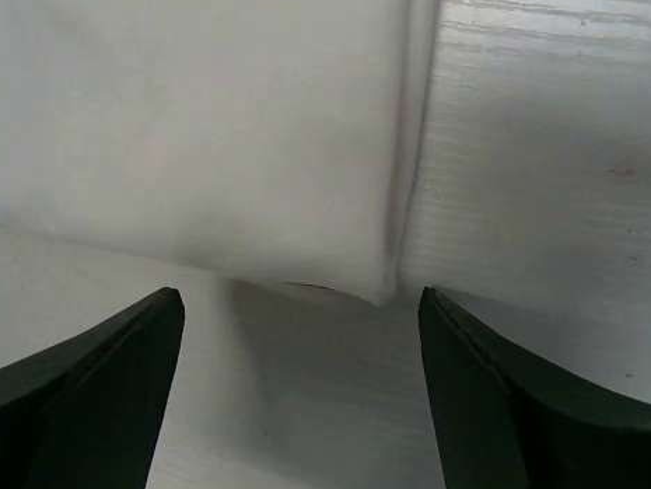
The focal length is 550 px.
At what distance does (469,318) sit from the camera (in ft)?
0.387

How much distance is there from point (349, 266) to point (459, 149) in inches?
1.72

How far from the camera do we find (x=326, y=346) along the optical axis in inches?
6.41

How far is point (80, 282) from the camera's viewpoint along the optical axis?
187 mm

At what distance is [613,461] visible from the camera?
0.051 m

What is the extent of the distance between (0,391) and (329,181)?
0.307 ft

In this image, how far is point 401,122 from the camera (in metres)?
0.138

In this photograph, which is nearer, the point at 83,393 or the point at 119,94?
the point at 83,393

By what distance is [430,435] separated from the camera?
15.9 centimetres

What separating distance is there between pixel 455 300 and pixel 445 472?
45mm

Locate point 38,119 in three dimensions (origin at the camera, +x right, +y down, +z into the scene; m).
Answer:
(-0.092, -0.040, 0.174)

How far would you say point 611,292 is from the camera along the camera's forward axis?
0.435 feet

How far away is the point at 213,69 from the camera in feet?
0.492

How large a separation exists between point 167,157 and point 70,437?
9.7cm

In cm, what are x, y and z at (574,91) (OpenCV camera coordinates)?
(5.6, -3.5, 12.3)

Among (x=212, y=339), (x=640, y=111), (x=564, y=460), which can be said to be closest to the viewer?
(x=564, y=460)

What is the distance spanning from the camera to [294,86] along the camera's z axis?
0.472ft

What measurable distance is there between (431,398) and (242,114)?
0.294ft

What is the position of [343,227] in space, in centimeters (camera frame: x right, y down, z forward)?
(0.5, -0.5, 15.0)

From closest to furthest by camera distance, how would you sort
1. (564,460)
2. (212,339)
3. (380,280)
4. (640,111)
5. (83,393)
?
(564,460) → (83,393) → (640,111) → (380,280) → (212,339)

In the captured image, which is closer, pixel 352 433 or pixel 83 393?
pixel 83 393

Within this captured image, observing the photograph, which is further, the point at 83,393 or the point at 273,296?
the point at 273,296
